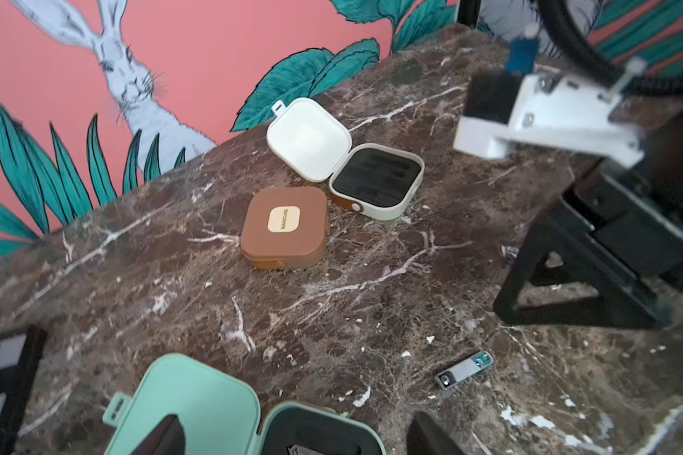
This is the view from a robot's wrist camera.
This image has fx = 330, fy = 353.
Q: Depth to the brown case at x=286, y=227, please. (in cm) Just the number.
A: 40.6
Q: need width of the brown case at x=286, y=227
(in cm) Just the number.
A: 11.0
